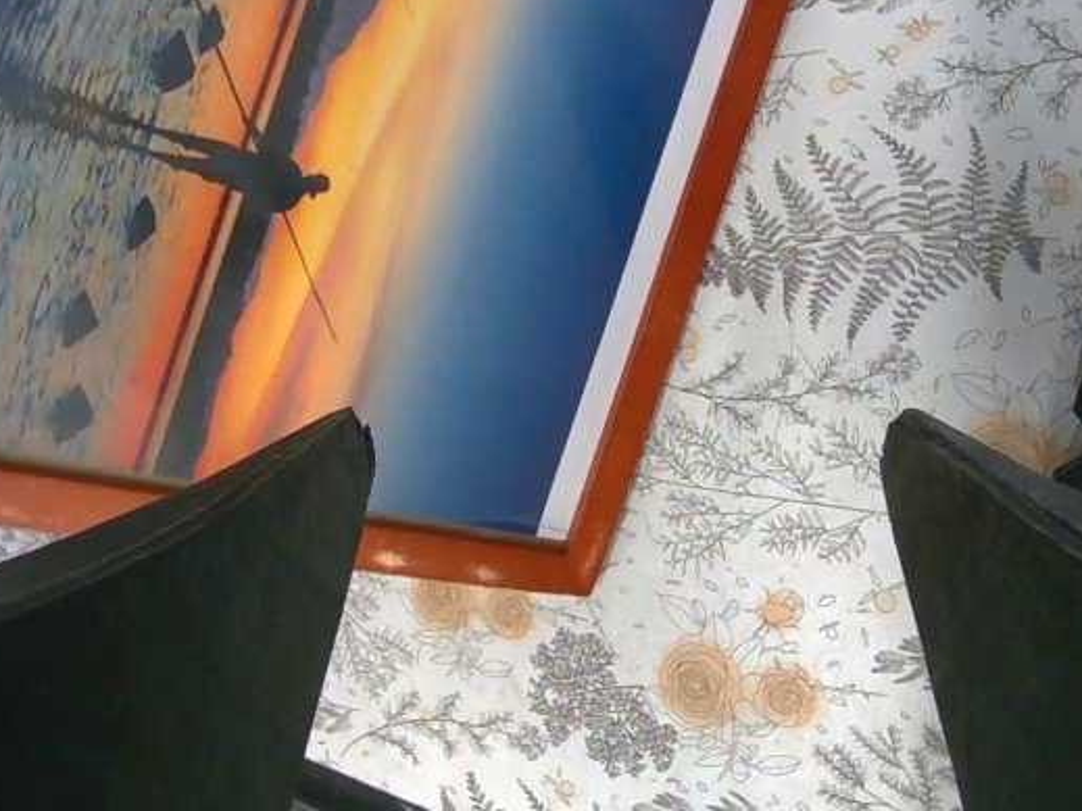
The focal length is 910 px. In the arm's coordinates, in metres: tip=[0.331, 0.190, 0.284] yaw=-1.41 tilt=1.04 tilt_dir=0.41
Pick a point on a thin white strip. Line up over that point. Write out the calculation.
Thin white strip: at (572, 486)
Spot straight below the gripper: (874, 424)
Offset right in the picture ≈ -0.137 m
Offset up in the picture ≈ -0.028 m
Picture right, in the arm's axes = (cos(yaw), sin(yaw)) = (cos(-1.41), sin(-1.41)) = (0.160, -0.987)
Picture up, in the arm's axes = (-sin(yaw), cos(yaw)) = (0.987, 0.160)
Move = offset right · picture right + offset up · picture up = -0.137 · (0.160, -0.987) + (-0.028) · (0.987, 0.160) = (-0.050, 0.131) m
Target = tip + move = (0.331, 0.190) + (-0.050, 0.131) = (0.281, 0.321) m
Distance to move = √((-0.050)² + 0.131²) = 0.140 m
Lined up before moving (within 0.02 m)? 0.140 ≥ 0.02, so no
